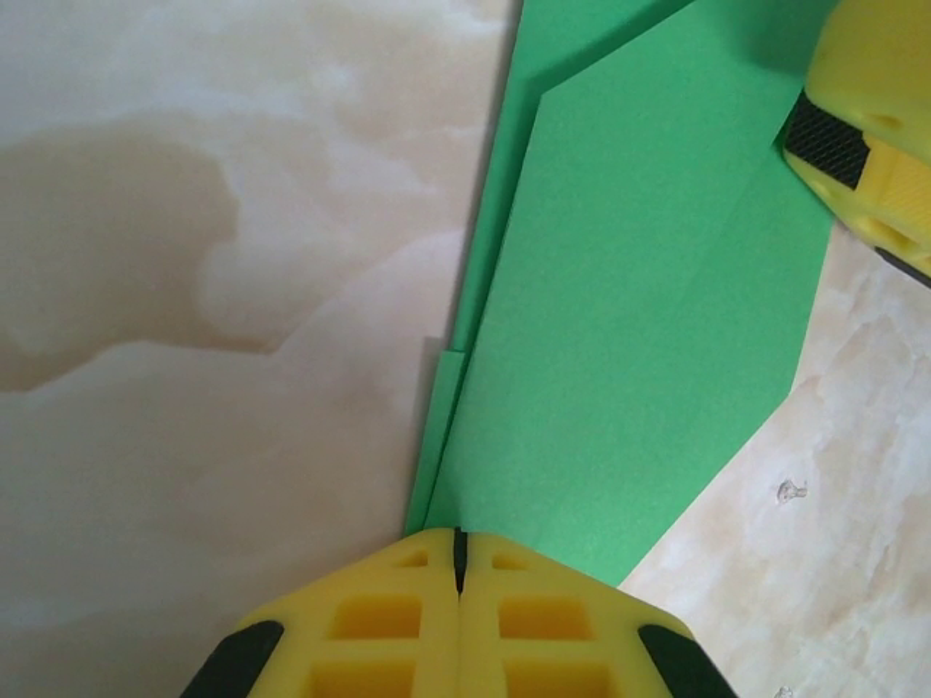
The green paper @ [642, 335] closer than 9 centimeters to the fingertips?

Yes

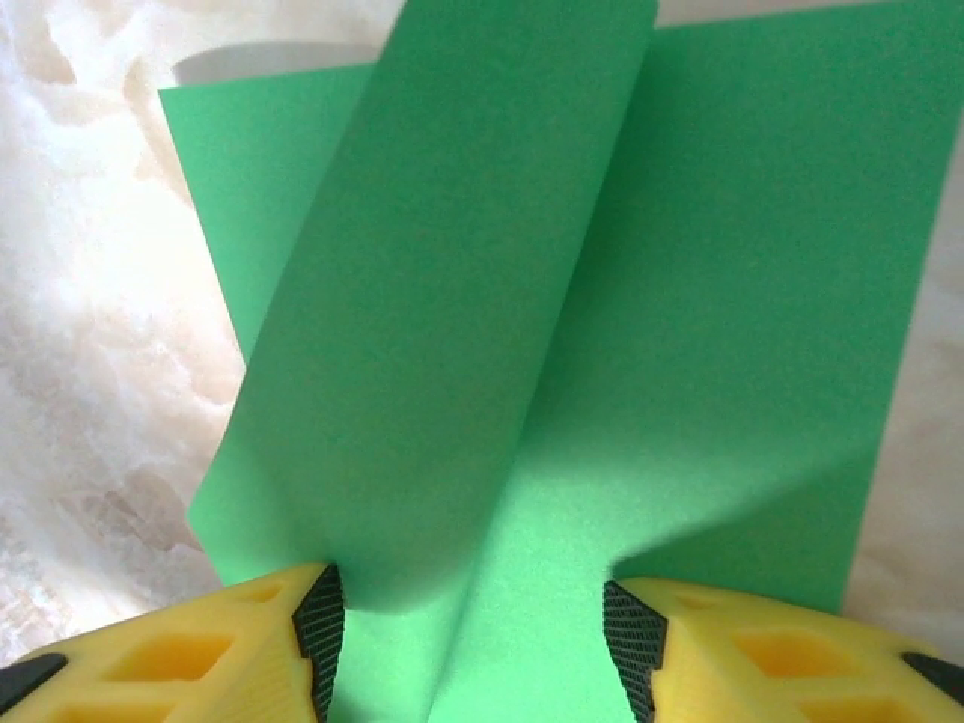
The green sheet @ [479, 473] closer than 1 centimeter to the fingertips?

No

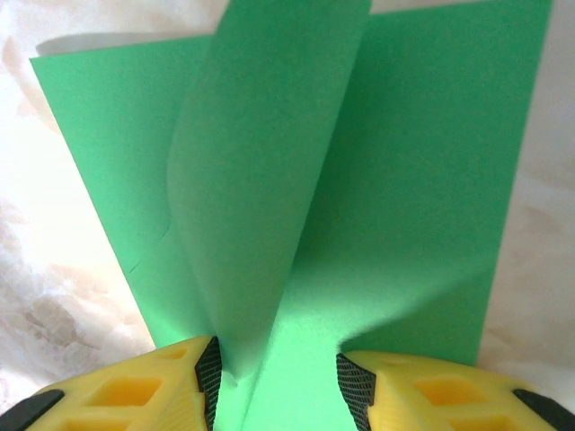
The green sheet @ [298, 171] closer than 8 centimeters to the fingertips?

Yes

